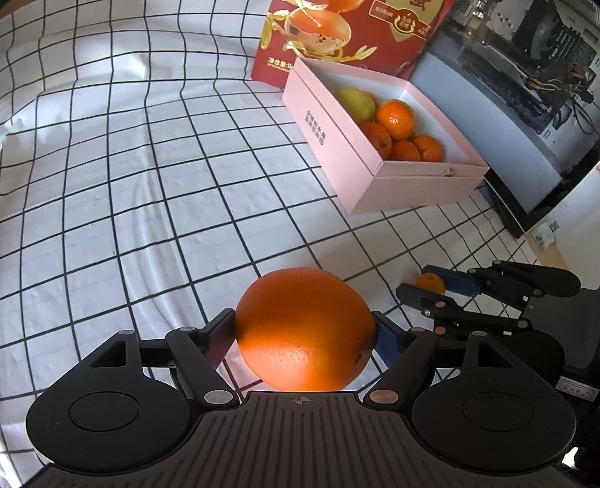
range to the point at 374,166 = 8.3 inches
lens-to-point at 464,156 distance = 12.2 inches
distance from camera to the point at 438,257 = 10.4 inches
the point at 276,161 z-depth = 10.5 inches
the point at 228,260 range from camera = 7.8 inches
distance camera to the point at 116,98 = 9.0 inches
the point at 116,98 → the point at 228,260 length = 9.3 inches
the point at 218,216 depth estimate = 8.4 inches
